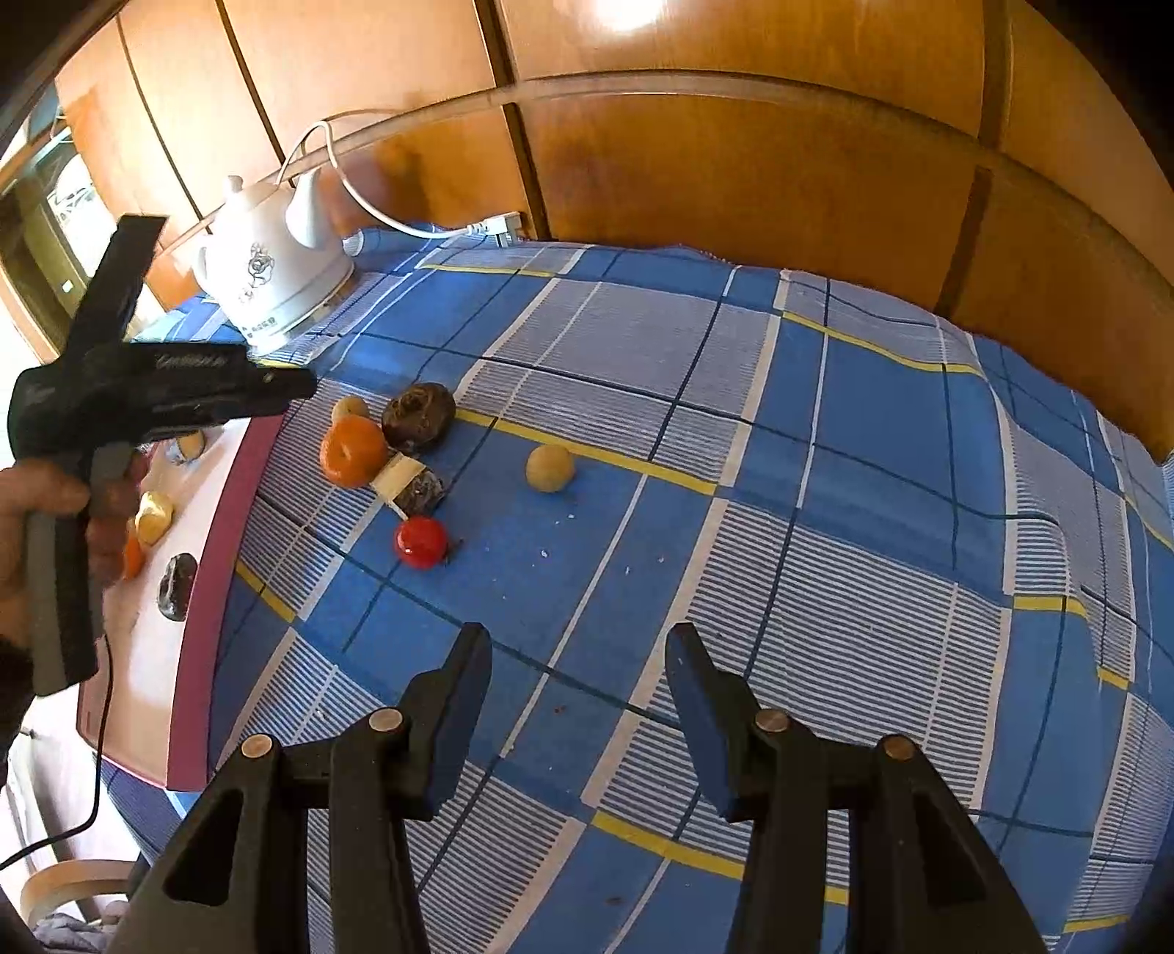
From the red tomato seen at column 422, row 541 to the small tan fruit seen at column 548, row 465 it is 7.0 cm.
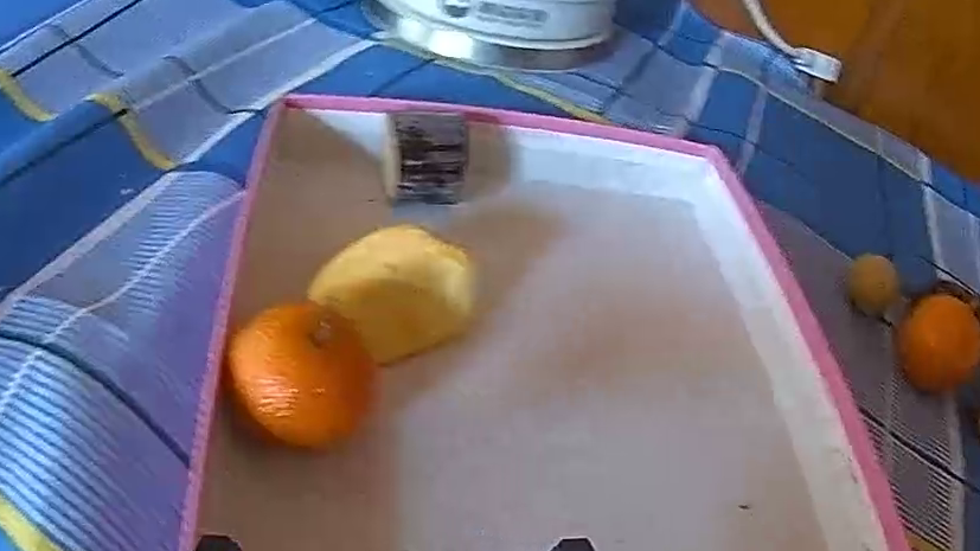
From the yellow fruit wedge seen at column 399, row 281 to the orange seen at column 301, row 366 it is 5.3 cm.
